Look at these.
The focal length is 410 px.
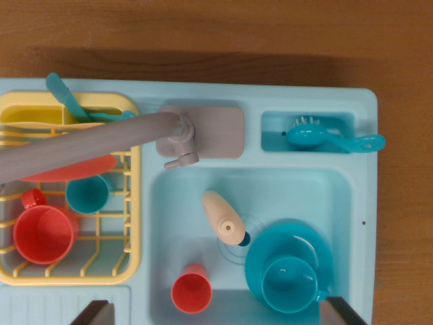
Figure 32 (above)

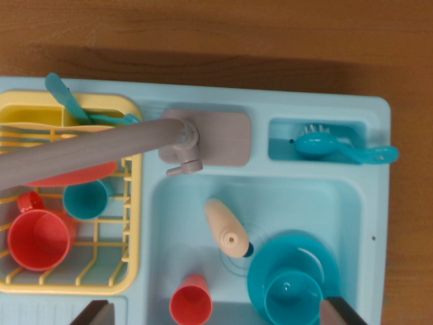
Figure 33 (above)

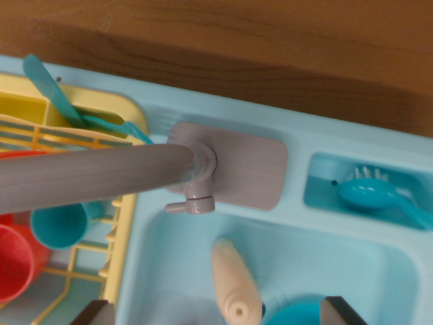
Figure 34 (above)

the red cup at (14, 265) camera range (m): 0.36
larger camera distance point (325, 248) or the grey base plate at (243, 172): point (325, 248)
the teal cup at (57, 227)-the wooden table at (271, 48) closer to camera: teal cup
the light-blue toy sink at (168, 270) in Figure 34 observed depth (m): 0.36
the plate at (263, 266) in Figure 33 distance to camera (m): 0.43
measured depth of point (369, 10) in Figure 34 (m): 0.39
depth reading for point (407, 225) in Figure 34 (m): 0.30
